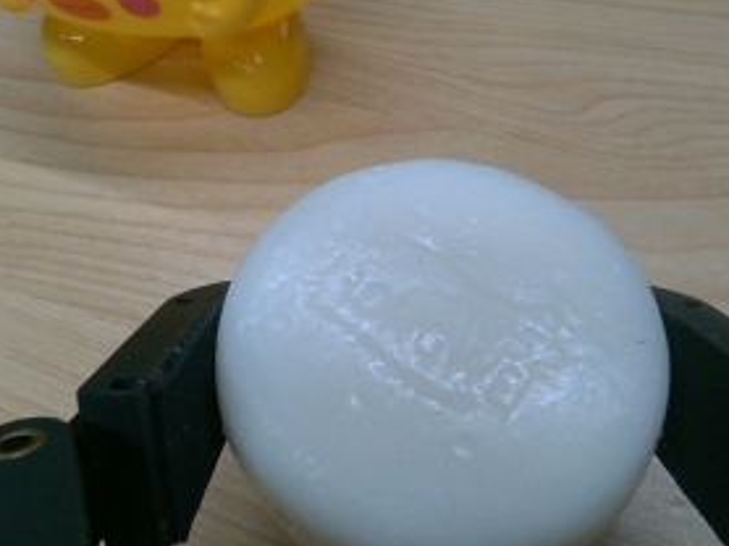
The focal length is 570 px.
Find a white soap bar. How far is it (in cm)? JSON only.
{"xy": [441, 350], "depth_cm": 7.3}
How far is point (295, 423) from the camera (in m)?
0.07
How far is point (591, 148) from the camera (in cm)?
15.8
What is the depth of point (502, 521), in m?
0.07
